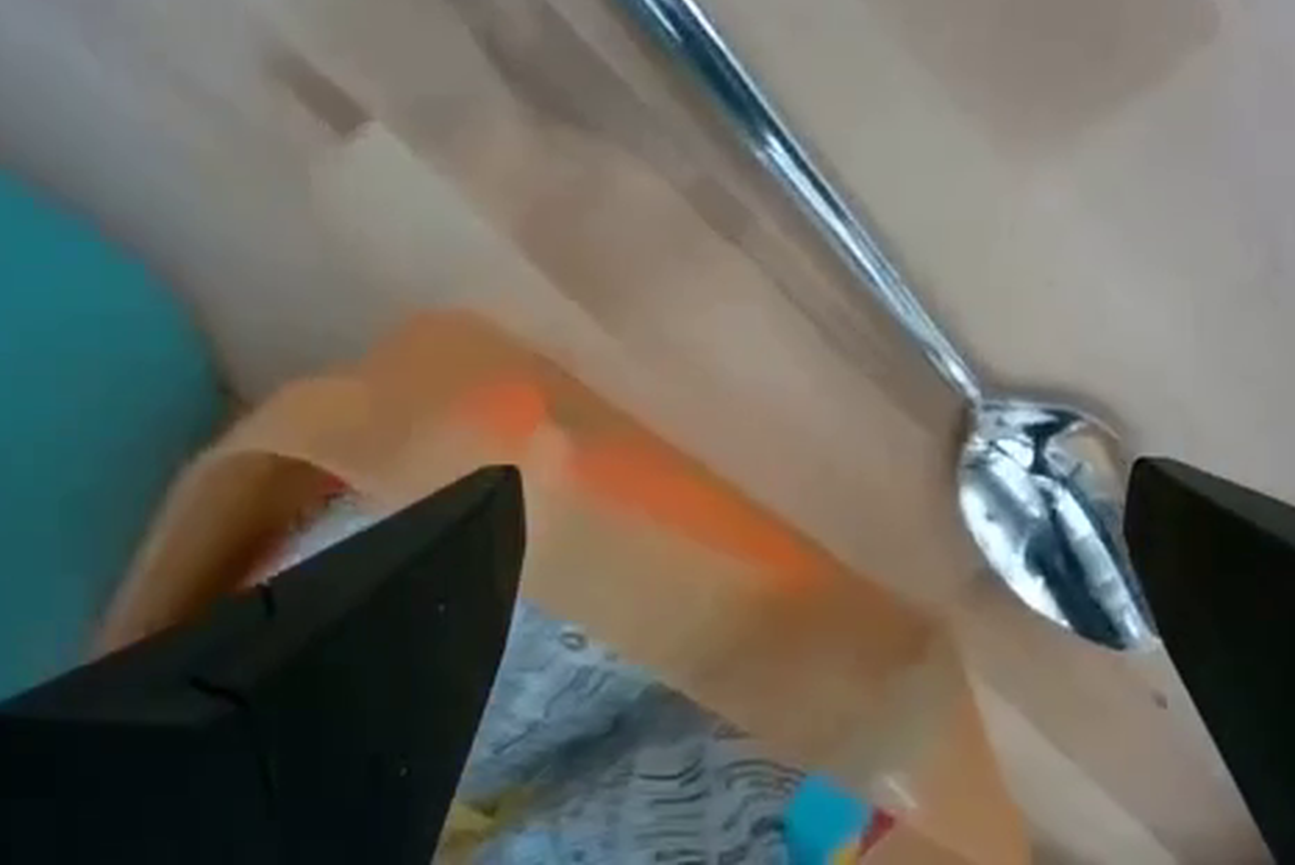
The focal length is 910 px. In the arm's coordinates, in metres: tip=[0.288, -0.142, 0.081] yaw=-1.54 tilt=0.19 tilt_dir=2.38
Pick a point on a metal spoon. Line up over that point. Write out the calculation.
Metal spoon: at (796, 171)
Spot straight below the gripper: (872, 251)
Offset right in the image ≈ -0.015 m
Offset up in the image ≈ 0.016 m
Image right, in the arm's axes = (cos(yaw), sin(yaw)) = (cos(-1.54), sin(-1.54)) = (0.031, -1.000)
Image up, in the arm's axes = (-sin(yaw), cos(yaw)) = (1.000, 0.031)
Move = offset right × image right + offset up × image up = -0.015 × (0.031, -1.000) + 0.016 × (1.000, 0.031) = (0.016, 0.015) m
New position = tip + move = (0.288, -0.142) + (0.016, 0.015) = (0.304, -0.127) m
Length of the move = √(0.016² + 0.015²) = 0.022 m
Already lined up (within 0.02 m)? 0.022 ≥ 0.02, so no
